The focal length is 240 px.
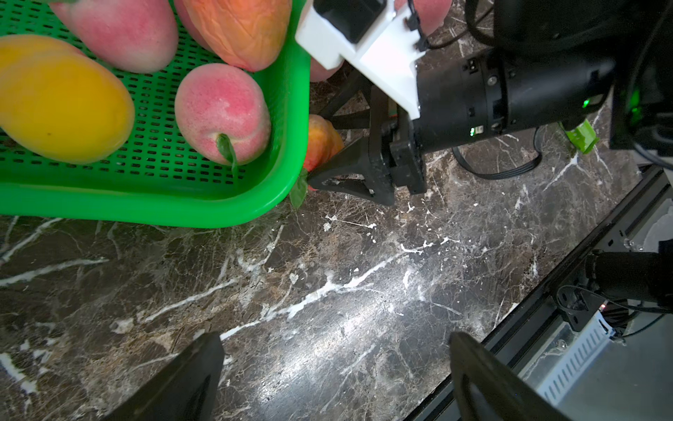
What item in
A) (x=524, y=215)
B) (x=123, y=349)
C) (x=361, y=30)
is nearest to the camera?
(x=361, y=30)

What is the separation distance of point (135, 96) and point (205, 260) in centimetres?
16.3

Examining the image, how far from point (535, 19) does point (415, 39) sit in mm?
61

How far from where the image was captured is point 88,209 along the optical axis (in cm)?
13.0

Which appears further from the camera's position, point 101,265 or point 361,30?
point 101,265

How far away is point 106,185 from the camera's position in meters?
0.210

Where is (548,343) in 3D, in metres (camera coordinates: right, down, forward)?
(0.305, 0.178, 0.334)

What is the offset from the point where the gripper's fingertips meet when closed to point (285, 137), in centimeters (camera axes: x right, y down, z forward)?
(-3.5, -10.0, 7.6)

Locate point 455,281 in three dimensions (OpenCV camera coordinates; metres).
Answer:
(0.159, 0.087, 0.307)

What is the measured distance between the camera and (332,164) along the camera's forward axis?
0.622 ft

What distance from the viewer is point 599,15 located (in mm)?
100

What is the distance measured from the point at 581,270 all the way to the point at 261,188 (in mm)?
480

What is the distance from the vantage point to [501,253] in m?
0.335

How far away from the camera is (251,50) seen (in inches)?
6.96

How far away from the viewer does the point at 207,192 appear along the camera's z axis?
232 millimetres

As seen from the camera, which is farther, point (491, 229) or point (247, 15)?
point (491, 229)

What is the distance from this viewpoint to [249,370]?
0.748 feet

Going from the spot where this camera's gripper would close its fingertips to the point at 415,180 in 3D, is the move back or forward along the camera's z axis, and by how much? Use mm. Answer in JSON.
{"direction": "forward", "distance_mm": 85}

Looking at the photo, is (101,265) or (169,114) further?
(169,114)

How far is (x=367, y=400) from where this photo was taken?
10.05 inches

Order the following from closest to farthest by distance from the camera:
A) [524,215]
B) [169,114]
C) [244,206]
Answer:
[244,206]
[169,114]
[524,215]

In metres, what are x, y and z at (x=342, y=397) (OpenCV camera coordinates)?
(0.010, 0.186, 0.249)

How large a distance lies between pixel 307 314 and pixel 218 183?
0.510ft

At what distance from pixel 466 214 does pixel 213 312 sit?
0.327 m

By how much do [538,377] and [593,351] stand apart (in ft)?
0.396

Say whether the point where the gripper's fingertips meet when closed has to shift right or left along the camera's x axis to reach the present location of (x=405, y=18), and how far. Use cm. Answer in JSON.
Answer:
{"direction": "right", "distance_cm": 4.1}

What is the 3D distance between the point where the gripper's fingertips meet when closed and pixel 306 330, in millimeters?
169
